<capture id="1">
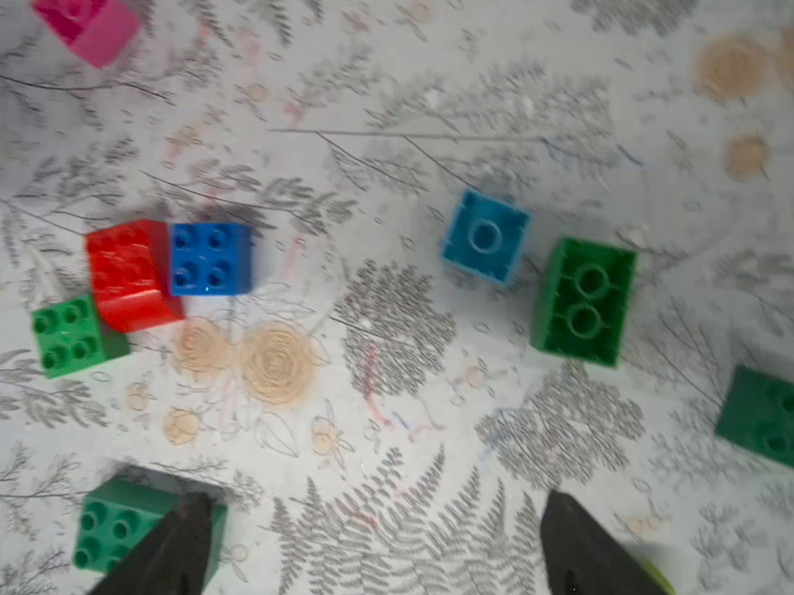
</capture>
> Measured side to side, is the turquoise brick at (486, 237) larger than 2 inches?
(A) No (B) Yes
A
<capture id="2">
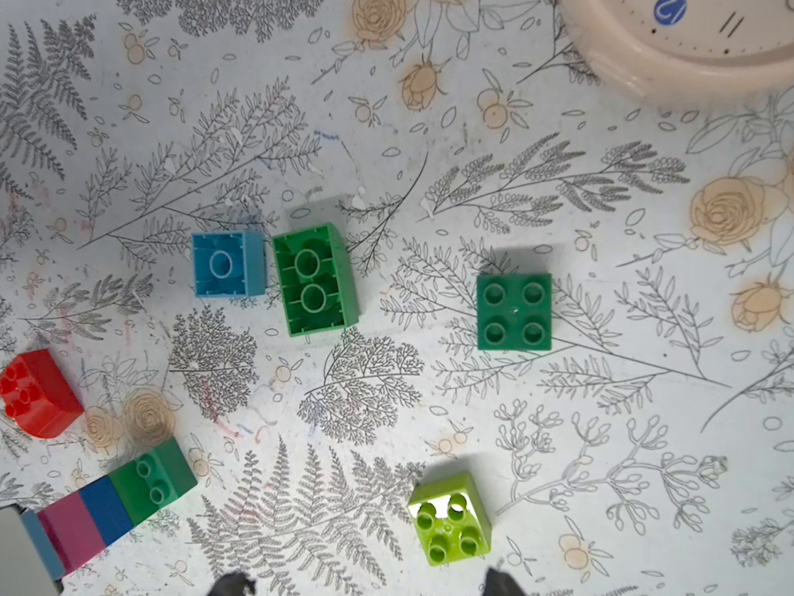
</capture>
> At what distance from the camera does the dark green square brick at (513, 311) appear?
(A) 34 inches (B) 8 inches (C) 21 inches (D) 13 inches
B
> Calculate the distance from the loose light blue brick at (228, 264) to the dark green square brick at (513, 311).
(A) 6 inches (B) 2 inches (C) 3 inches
A
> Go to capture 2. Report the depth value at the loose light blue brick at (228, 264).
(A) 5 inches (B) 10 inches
B
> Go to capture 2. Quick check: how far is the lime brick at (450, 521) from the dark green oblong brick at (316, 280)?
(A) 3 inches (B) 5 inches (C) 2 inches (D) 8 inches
B
